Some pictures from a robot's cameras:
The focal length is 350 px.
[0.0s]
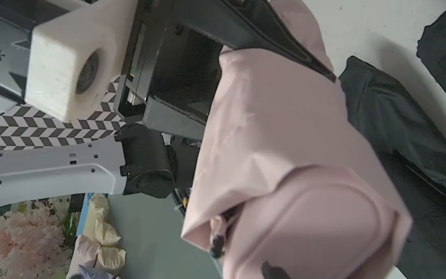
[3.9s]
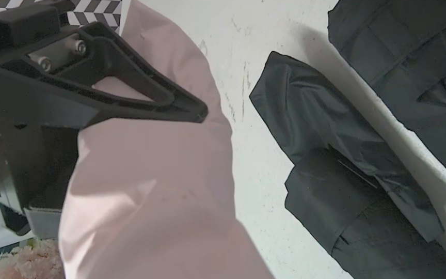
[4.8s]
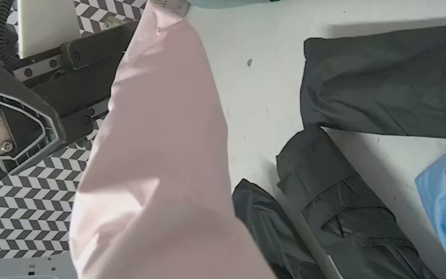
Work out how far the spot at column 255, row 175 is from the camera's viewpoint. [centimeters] 41.7 cm
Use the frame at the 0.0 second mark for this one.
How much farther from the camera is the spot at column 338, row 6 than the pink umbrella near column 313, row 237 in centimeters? 27.6 cm
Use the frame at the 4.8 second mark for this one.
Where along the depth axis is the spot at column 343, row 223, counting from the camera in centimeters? 28.5 cm
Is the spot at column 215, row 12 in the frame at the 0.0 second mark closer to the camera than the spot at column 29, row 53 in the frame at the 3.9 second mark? no
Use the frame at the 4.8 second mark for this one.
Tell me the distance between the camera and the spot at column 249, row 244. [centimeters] 9.2 cm
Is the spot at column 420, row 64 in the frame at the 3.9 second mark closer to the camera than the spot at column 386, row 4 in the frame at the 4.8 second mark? yes
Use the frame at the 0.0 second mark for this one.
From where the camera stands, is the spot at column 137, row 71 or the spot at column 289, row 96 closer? the spot at column 289, row 96
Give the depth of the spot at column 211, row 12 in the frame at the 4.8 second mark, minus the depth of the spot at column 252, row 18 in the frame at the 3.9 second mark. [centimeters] 18.3 cm
